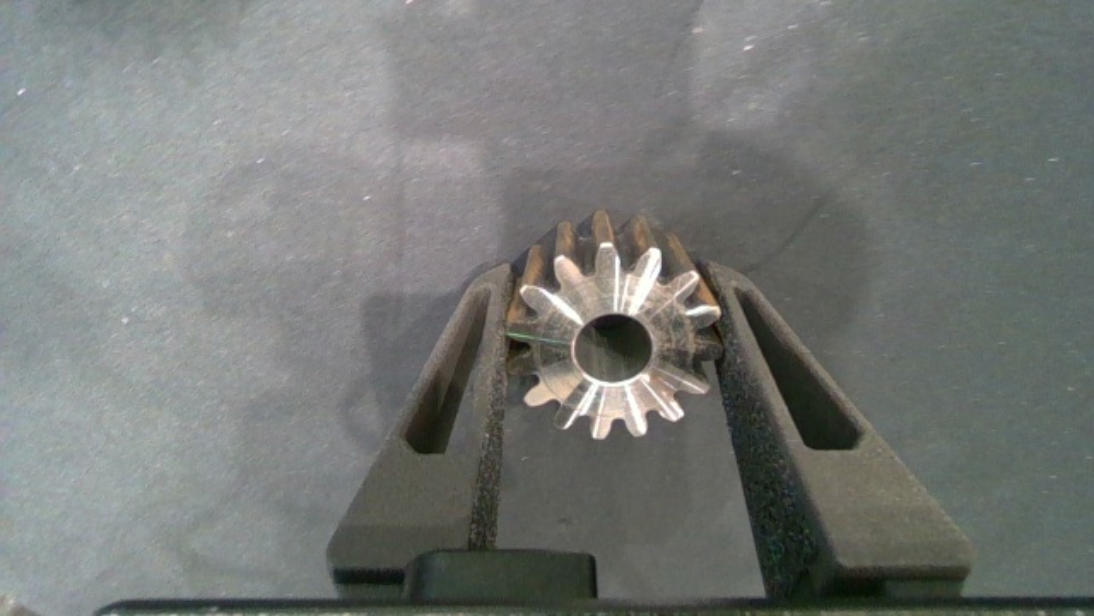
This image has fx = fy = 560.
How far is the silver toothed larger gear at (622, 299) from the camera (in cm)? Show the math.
Physical size ≈ 4.4 cm
Edges: (589, 425), (643, 220)
Size in pixels = √((643 − 589)² + (425 − 220)²) = 212 px
Distance = focal length × physical size ÷ size in pixels = 560 × 4.4 ÷ 212 = 11.6 cm
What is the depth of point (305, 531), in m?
0.162
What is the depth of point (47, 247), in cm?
12.9
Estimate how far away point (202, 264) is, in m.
0.130
